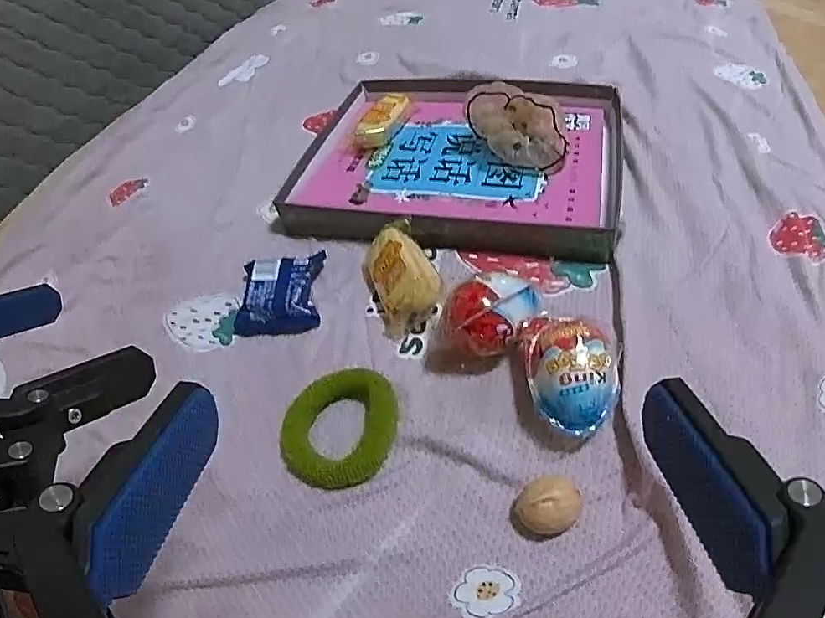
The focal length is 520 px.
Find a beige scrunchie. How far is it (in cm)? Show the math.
Location: (517, 125)
Edges: (465, 110), (567, 144)
Size in the image = √((567 − 465)² + (144 − 110)²) = 108 px
Actual size ≈ 10.4 cm
Distance from the camera = focal length × actual size ÷ size in the image = 520 × 10.4 ÷ 108 = 50.1 cm
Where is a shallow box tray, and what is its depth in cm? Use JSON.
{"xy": [439, 235], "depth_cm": 42.4}
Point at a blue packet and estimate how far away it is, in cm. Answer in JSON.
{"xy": [280, 296], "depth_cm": 38.0}
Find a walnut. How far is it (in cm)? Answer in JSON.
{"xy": [546, 506], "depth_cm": 23.4}
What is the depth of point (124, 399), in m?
0.144
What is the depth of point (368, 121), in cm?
54.3
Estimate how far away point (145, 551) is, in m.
0.069
